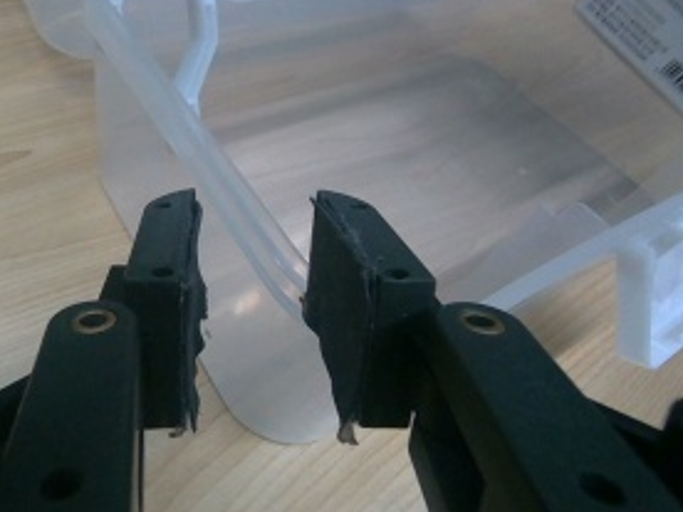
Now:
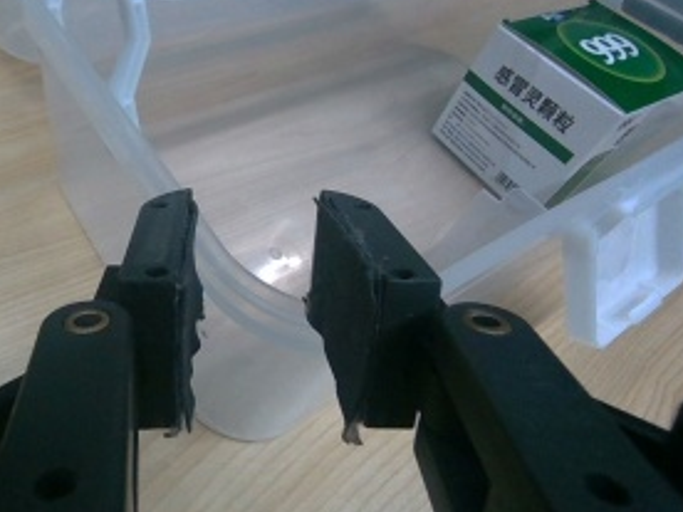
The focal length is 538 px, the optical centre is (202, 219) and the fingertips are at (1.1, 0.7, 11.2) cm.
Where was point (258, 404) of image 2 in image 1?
[298, 406]
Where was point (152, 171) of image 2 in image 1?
[216, 166]
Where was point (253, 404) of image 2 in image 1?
[293, 406]
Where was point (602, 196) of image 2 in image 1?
[662, 216]
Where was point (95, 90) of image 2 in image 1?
[158, 85]
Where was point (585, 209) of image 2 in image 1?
[643, 228]
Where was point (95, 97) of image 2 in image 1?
[157, 92]
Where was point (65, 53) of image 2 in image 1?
[127, 49]
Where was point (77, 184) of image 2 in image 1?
[121, 179]
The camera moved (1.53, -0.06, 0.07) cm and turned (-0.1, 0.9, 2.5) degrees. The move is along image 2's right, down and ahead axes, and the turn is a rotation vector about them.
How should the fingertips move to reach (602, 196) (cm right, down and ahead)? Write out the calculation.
Match in image 1: (662, 216)
Lens distortion: small
Without the rotation = (662, 216) rotated by (0.1, -0.9, -2.5) degrees = (647, 195)
Disparity in x = 647 - 602 = 45 px
Pixels from centre = 647 - 202 = 445 px
Depth = (focal length * move right - pixels from centre * move ahead) / disparity = (538 * 1.53 - 445 * 0.07) / 45 = (823.14 - 31.15) / 45 = 791.99 / 45 = 17.6 cm
Right of the camera = (x - centre x) * depth / focal length = (602 - 202) * 17.6 / 538 = 13.1 cm
Down from the camera = (y - centre y) * depth / focal length = (196 - 219) * 17.6 / 538 = -0.8 cm
Offset = (right, down, depth) - fingertips = (13.1, -0.8, 17.6) - (1.1, 0.7, 11.2) = (12.0, -1.5, 6.4) cm
Would closing now pinch that exact spot? no
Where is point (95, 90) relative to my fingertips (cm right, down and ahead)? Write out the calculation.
Match in image 1: (158, 85)
Lens distortion: small
Without the rotation = (158, 85) rotated by (0.1, -0.9, -2.5) degrees = (144, 86)
Disparity in x = 144 - 95 = 49 px
Pixels from centre = 144 - 202 = -58 px
Depth = (focal length * move right - pixels from centre * move ahead) / disparity = (538 * 1.53 - (-58) * 0.07) / 49 = (823.14 - (-4.06)) / 49 = 827.2 / 49 = 16.9 cm
Right of the camera = (x - centre x) * depth / focal length = (95 - 202) * 16.9 / 538 = -3.4 cm
Down from the camera = (y - centre y) * depth / focal length = (90 - 219) * 16.9 / 538 = -4.1 cm
Offset = (right, down, depth) - fingertips = (-3.4, -4.1, 16.9) - (1.1, 0.7, 11.2) = (-4.5, -4.8, 5.7) cm
Would closing now pinch that exact spot? no
